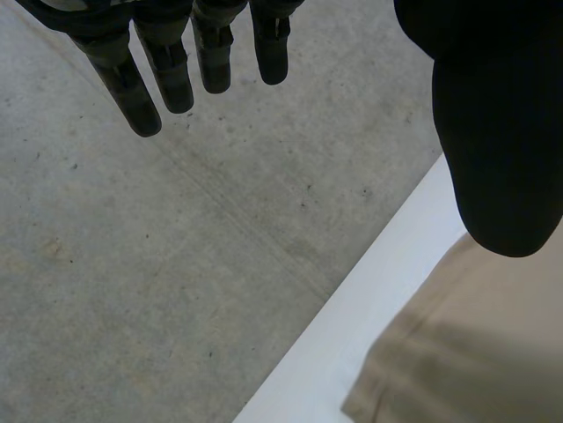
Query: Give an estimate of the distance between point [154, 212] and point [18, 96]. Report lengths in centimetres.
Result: 30.2 cm
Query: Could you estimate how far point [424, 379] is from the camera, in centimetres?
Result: 28.3 cm
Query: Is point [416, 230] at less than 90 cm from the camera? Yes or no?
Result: yes
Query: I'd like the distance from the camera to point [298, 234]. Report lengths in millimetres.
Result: 655 mm
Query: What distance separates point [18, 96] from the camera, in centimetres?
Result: 58.4 cm
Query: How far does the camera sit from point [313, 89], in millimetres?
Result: 717 mm
